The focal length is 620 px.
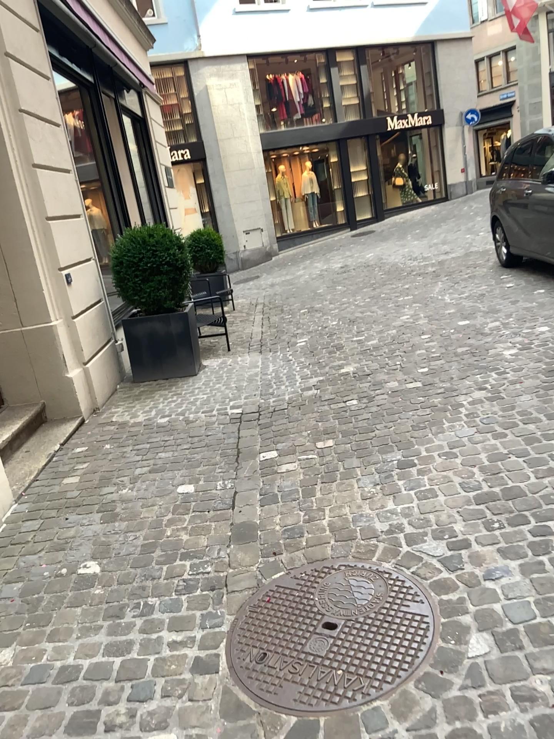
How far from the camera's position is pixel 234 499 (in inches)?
119

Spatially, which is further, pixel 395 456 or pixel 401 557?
pixel 395 456

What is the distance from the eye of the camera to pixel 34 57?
459 cm

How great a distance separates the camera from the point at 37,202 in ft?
14.6

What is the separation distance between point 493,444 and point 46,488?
2.40 m

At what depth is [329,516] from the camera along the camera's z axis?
2697mm

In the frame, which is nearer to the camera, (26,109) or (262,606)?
(262,606)

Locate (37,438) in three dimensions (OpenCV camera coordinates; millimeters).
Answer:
(-1641, 533, 4242)

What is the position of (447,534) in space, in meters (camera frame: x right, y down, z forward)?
(0.66, 0.67, 2.38)

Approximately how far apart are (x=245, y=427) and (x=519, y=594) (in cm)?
223

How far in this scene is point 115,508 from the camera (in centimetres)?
310

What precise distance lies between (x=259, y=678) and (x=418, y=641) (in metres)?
0.50

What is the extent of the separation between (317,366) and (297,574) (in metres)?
2.69

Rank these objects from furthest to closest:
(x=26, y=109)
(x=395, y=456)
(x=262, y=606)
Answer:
(x=26, y=109), (x=395, y=456), (x=262, y=606)

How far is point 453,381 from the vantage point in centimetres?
394

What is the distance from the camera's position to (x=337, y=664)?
74.4 inches

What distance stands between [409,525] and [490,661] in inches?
29.5

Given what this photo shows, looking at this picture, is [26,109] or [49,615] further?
[26,109]

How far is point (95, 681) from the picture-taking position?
1978 mm

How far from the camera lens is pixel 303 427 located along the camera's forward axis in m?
3.76

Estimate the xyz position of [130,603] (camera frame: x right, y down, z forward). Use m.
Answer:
(-0.55, 0.92, 2.33)

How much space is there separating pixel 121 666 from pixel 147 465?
1638mm

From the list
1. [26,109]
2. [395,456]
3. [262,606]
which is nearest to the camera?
[262,606]
